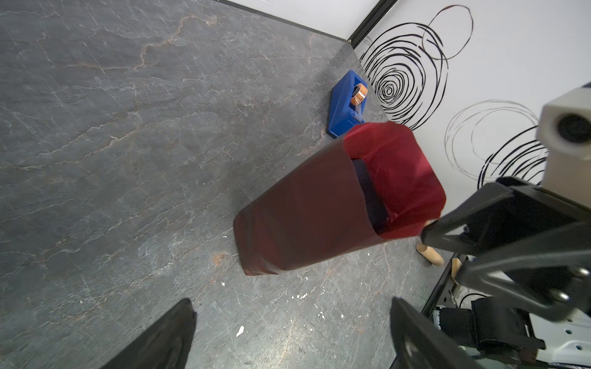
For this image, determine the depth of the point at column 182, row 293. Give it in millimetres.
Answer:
226 mm
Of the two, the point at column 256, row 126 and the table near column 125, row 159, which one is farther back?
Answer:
the point at column 256, row 126
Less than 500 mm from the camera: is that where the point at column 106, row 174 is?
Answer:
yes
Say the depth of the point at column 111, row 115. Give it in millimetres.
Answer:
247 mm
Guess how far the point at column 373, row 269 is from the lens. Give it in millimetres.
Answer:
407 mm
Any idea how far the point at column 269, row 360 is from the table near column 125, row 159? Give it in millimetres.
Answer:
280 mm
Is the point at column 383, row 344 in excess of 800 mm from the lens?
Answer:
no
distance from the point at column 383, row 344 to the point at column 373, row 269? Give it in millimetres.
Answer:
113 mm
